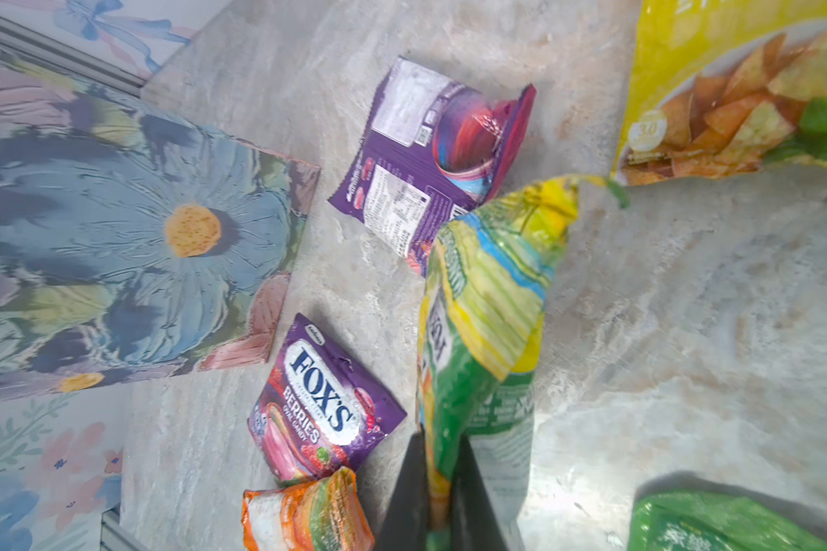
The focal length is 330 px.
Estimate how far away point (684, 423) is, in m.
0.18
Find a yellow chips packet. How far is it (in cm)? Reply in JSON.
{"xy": [787, 62], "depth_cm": 13.3}
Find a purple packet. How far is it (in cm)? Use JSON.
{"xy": [324, 416], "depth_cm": 27.3}
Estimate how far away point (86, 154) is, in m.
0.18
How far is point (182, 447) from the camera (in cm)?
44.7
